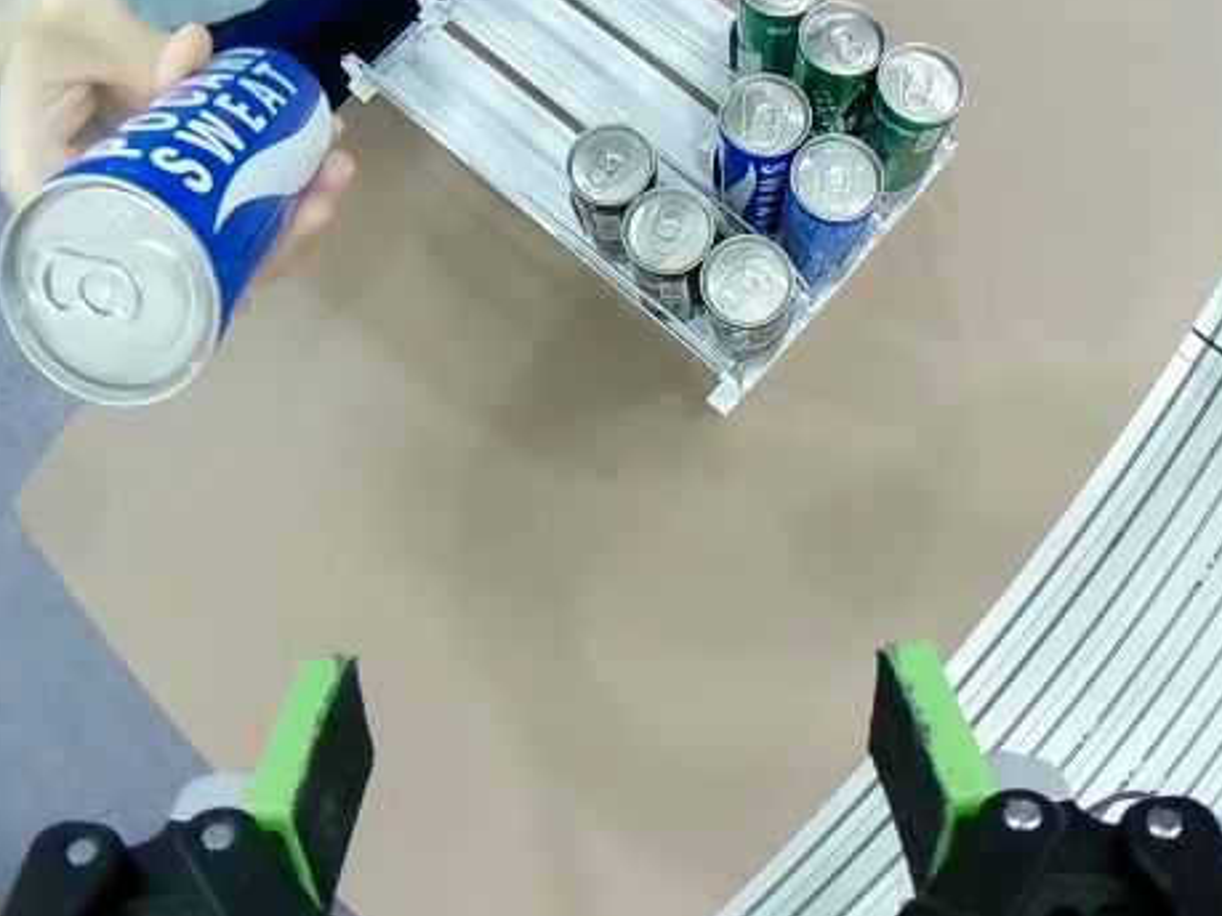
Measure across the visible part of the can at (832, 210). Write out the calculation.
Actual size: about 4.4 cm
Opposite edges: (792, 194), (866, 225)
Size in the image = sqrt((866 - 792)^2 + (225 - 194)^2) = 80 px
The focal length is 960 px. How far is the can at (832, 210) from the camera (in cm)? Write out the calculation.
Distance from the camera = focal length * actual size / size in the image = 960 * 4.4 / 80 = 52.8 cm
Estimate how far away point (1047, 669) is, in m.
0.70
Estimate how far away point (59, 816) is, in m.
1.44
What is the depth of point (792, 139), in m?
0.51
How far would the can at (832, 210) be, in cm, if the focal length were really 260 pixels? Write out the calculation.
Distance from the camera = focal length * actual size / size in the image = 260 * 4.4 / 80 = 14.3 cm
